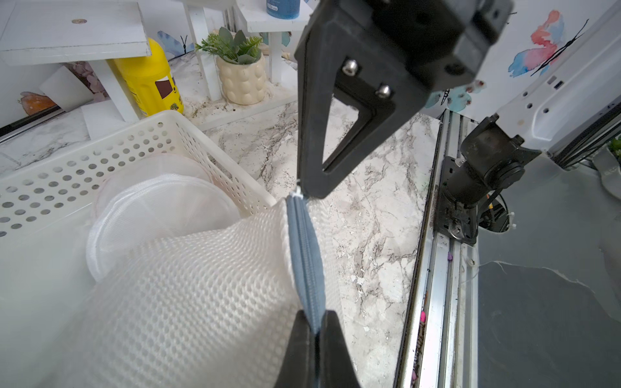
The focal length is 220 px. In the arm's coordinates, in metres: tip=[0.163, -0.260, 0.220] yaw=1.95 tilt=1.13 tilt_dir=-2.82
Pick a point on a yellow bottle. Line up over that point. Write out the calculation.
Yellow bottle: at (145, 71)
Where the gripper would land: (313, 321)
Error right in the image ≈ -0.258 m
Error up in the image ≈ 0.344 m
Image right, in the arm's axes = (cos(yaw), sin(yaw)) = (cos(1.95), sin(1.95)) = (-0.370, 0.929)
Image up, in the arm's axes = (-sin(yaw), cos(yaw)) = (-0.929, -0.370)
Move = error right · image right + error up · image up = -0.258 · (-0.370, 0.929) + 0.344 · (-0.929, -0.370) = (-0.224, -0.367) m
Target = tip + move = (0.163, -0.260) + (-0.224, -0.367) = (-0.061, -0.627) m
Distance to move = √((-0.224)² + (-0.367)²) = 0.430 m
Lined up already (within 0.02 m)? 0.430 ≥ 0.02, so no
